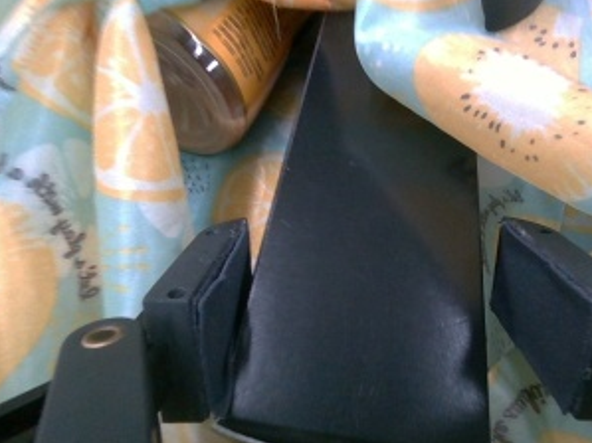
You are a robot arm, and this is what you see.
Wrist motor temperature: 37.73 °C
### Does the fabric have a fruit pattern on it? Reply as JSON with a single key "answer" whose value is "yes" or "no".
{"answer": "yes"}

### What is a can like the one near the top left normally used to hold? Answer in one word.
Drink

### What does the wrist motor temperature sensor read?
37.73 °C

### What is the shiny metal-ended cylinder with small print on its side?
It looks like a metal can lying on its side.

### The flat black slab seen at [369, 271] — depth? Reply in plain English.
The flat black slab seen at [369, 271] sits about 8.5 cm away.

